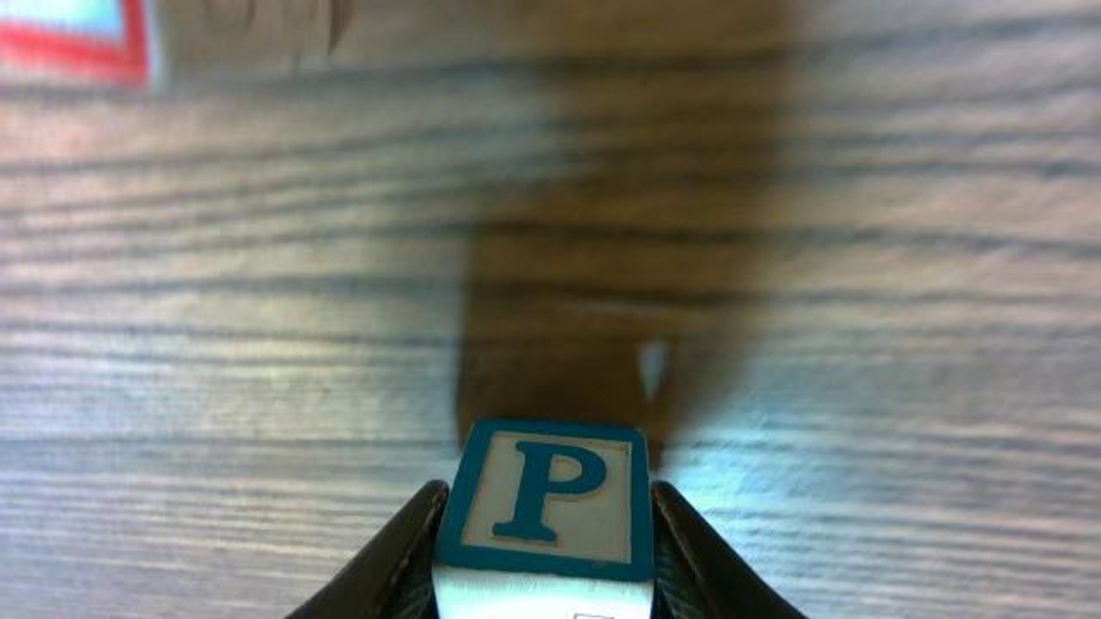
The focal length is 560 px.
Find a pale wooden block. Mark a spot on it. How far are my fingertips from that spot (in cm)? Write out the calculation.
Where the fingertips would meet: pixel (544, 512), depth ≈ 9.5 cm
Pale wooden block: pixel (544, 542), depth ≈ 7.6 cm
Ahead = object depth - fingertip depth = 7.6 - 9.5 = -1.9 cm
Right of the fingertips ≈ 0.0 cm
Down from the fingertips ≈ -0.3 cm
Straight-line distance = √(ahead² + right² + down²) = √((-1.9)² + 0.0² + (-0.3)²) = 1.9 cm
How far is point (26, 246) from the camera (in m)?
0.10
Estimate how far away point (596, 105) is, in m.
0.07
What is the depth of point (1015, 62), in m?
0.06
